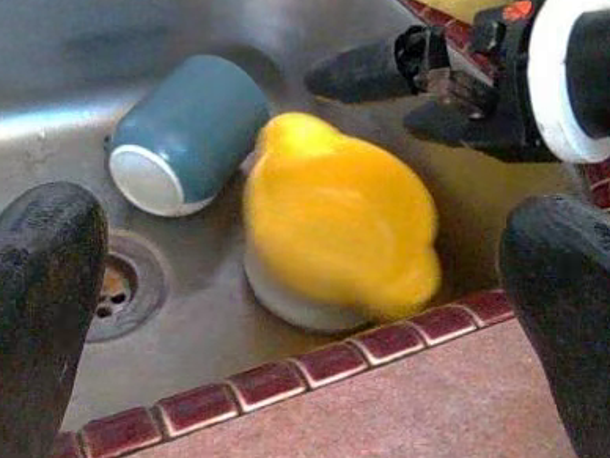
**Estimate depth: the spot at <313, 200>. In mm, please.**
Depth: 368 millimetres.

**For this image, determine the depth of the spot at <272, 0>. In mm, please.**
It's roughly 451 millimetres from the lens.

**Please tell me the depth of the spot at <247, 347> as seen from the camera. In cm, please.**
About 37.5 centimetres.

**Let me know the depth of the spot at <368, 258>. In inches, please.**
13.8 inches, roughly.

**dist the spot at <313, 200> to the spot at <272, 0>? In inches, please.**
Just about 6.9 inches.

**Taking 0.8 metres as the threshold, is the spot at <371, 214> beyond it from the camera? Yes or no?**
No

